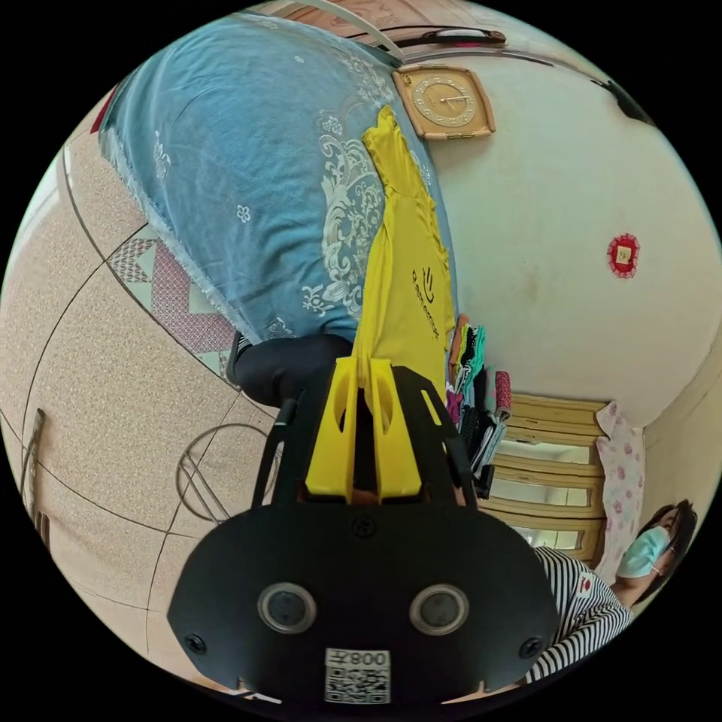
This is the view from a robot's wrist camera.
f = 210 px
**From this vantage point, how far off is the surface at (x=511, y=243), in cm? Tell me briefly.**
The z-distance from the camera to the surface at (x=511, y=243) is 111.3 cm.

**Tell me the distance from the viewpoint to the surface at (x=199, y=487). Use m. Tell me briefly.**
In this image, the depth of the surface at (x=199, y=487) is roughly 0.689 m.

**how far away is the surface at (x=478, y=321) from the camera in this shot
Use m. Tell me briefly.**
The surface at (x=478, y=321) is at a depth of 1.807 m.

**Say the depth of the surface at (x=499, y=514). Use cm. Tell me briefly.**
The surface at (x=499, y=514) appears at a camera distance of 164.9 cm.

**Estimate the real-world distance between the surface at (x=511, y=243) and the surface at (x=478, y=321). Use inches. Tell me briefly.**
Measured in 3D, the distance from the surface at (x=511, y=243) to the surface at (x=478, y=321) is 32.3 in.

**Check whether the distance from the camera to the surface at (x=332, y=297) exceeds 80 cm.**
Nope.

